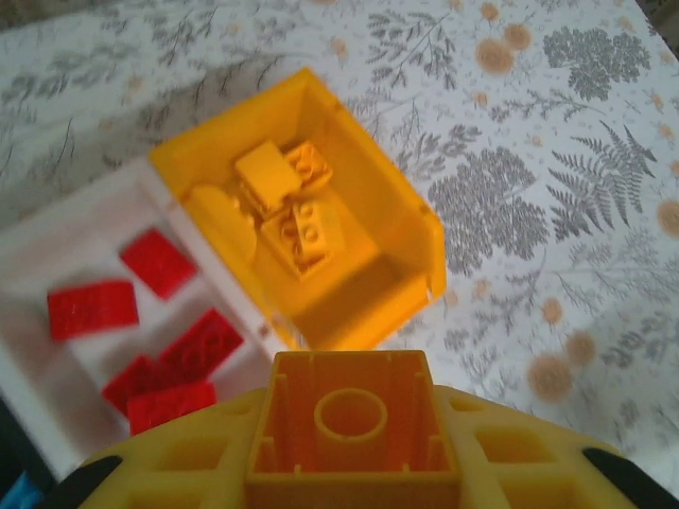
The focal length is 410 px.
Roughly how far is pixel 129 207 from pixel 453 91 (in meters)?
0.30

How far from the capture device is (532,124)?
0.40m

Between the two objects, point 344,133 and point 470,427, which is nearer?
point 470,427

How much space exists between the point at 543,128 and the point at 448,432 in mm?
402

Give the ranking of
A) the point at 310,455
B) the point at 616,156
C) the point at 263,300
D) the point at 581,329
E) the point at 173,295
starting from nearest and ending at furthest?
the point at 310,455
the point at 263,300
the point at 173,295
the point at 581,329
the point at 616,156

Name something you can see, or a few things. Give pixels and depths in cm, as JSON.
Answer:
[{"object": "white bin", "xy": [74, 228], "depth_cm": 23.1}, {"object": "orange-yellow lego", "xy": [352, 424], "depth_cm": 8.9}, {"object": "orange-yellow bin", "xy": [414, 228], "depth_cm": 27.7}]

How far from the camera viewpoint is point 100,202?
0.747 feet

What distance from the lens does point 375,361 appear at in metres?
0.09

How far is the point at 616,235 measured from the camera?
383 mm

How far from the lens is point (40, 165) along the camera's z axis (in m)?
0.30

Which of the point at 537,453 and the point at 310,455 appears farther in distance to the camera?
the point at 310,455

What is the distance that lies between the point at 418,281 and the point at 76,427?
0.22 m

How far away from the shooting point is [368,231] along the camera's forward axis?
1.089 ft

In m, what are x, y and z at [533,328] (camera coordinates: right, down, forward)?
(0.159, 0.061, 0.345)

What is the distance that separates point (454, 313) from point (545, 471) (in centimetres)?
28.3

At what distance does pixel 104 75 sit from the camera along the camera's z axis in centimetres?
32.5

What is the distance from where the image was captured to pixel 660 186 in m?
0.41

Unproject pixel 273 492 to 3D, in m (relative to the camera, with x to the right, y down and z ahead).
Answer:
(-0.010, 0.035, 0.060)
